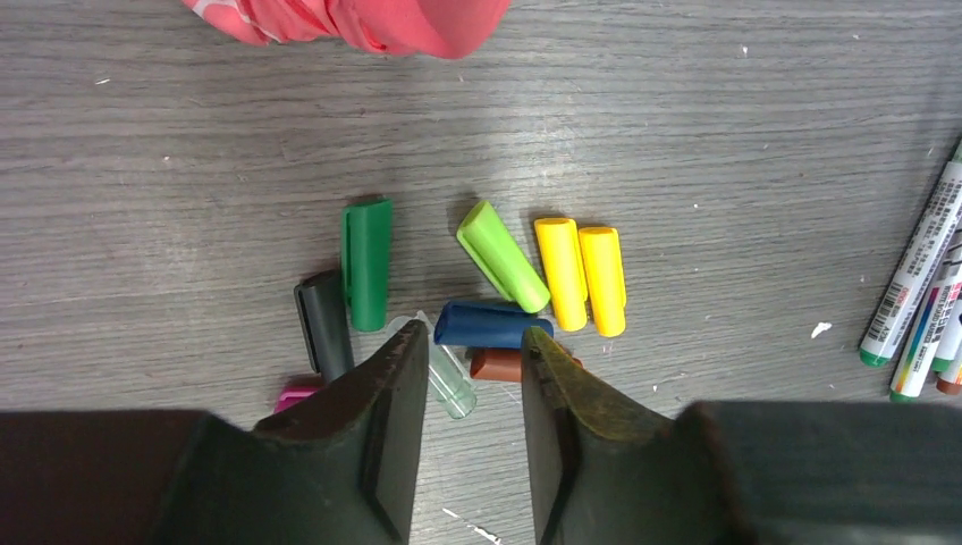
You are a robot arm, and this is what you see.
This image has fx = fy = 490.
Width of the green cap at pixel (365, 218) please. Give it in centimeters.

1.4 cm, roughly.

What's the z-distance of the blue cap at pixel (475, 324) from the camera, in centimeters?

The blue cap at pixel (475, 324) sits about 16.0 cm away.

